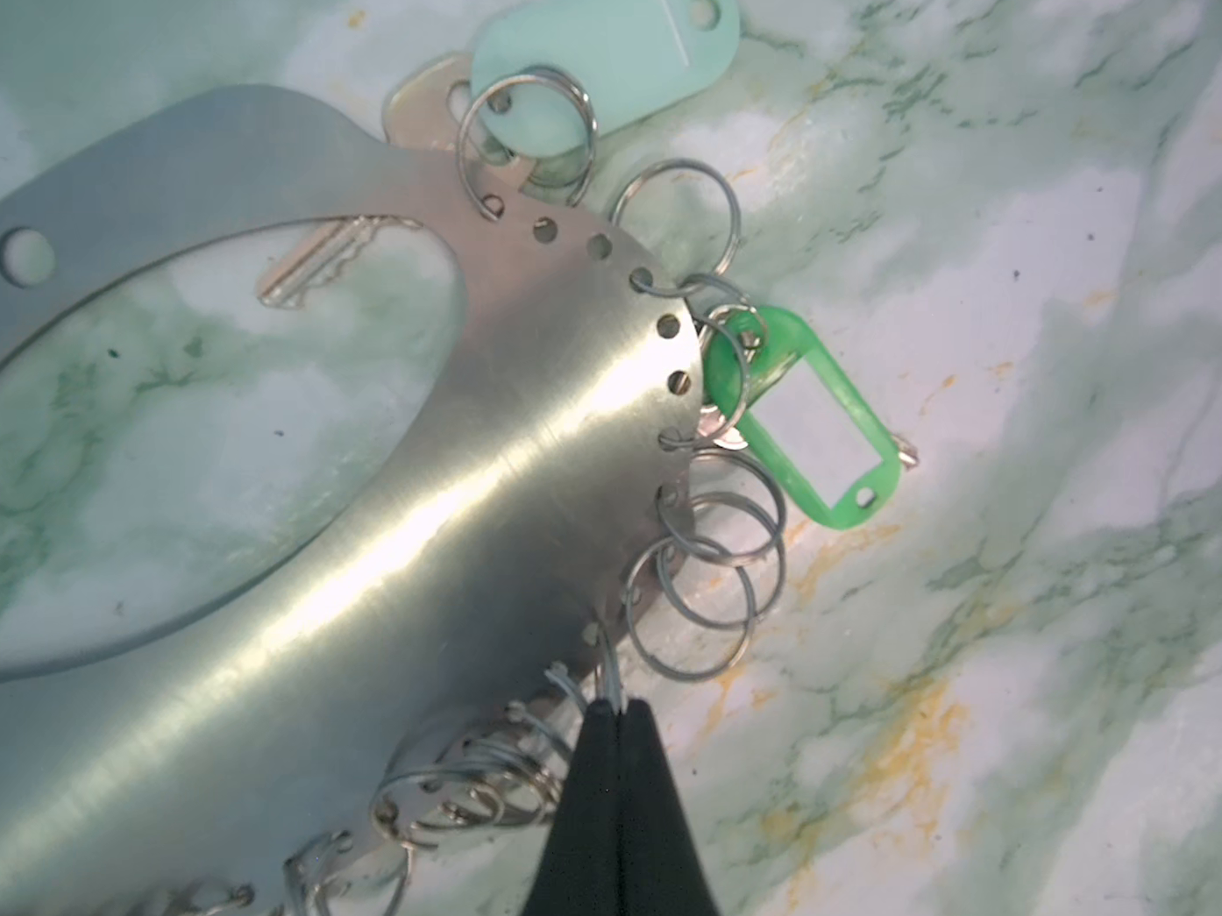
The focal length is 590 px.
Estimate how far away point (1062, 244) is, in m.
0.119
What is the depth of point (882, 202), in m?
0.113
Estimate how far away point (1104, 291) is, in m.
0.122
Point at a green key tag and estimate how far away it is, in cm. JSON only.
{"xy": [814, 432], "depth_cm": 11.5}
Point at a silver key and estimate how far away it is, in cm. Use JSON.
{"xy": [416, 117], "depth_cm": 10.0}
